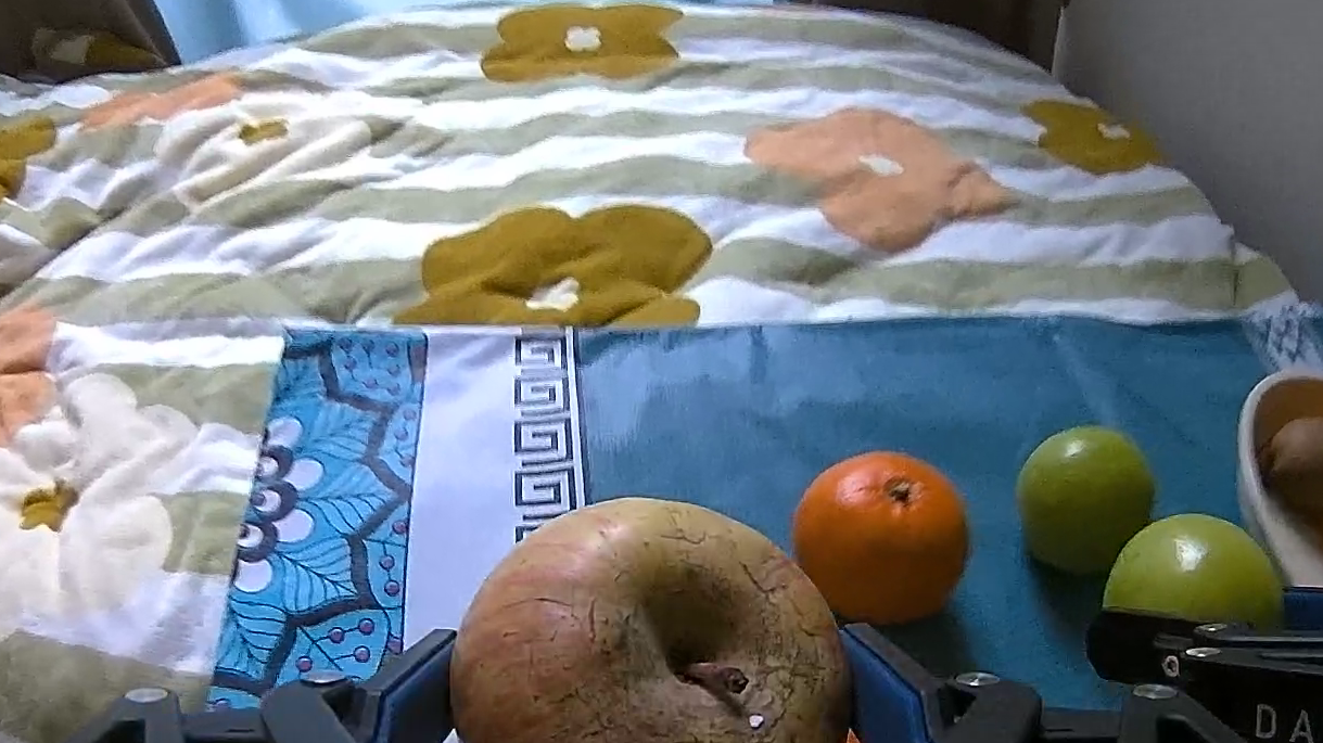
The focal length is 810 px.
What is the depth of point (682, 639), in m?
0.123
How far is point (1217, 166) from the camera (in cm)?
94.4
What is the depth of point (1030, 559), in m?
0.276
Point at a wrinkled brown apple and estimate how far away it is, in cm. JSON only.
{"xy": [649, 683], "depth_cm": 11.5}
